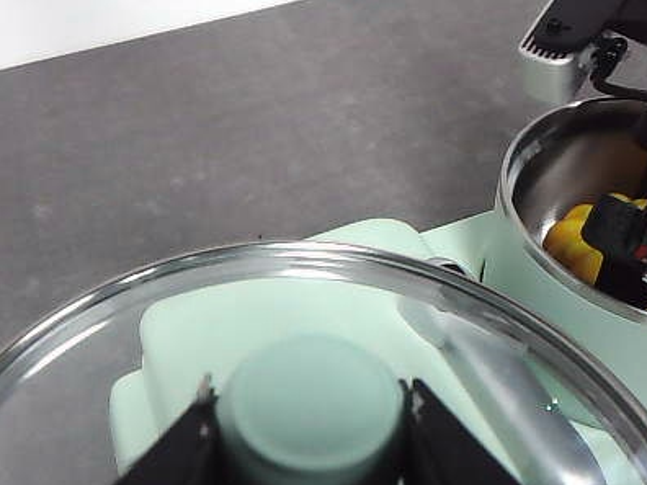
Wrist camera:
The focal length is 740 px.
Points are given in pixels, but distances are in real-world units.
measured distance the spot at (285,141) to the spot at (64,472) - 45.9 cm
line length the spot at (595,451) to the spot at (205,110) - 51.0 cm
camera depth of the spot at (415,293) - 19.6 cm
the spot at (343,216) ↔ the spot at (415,293) distance - 35.1 cm
proximity winner the spot at (401,67) vs the spot at (64,472) - the spot at (64,472)
